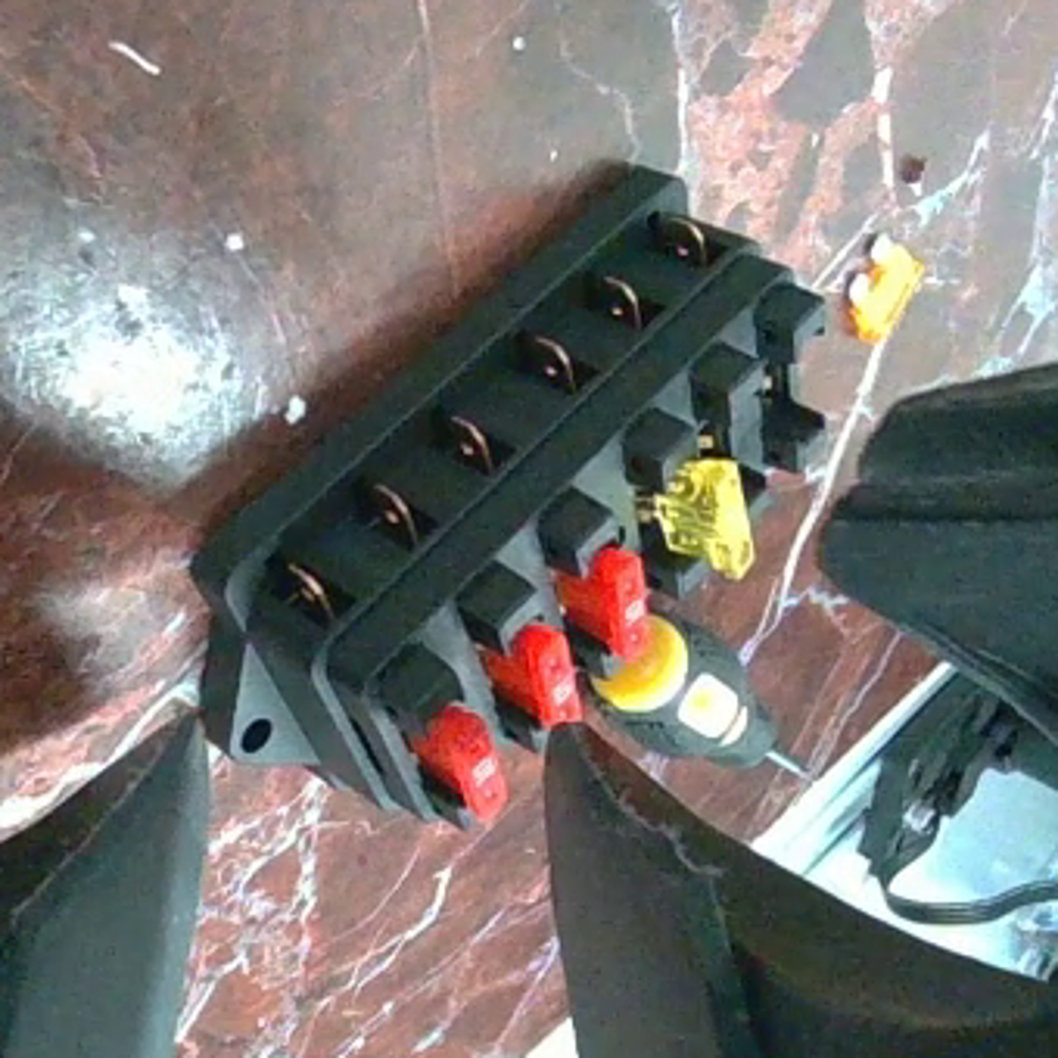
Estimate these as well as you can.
Would the yellow fuse near x=704, y=518 make it through a 0.03 m-wide passage?

Yep.

Please report the distance between the lens and the yellow fuse near x=704, y=518.

0.166 m.

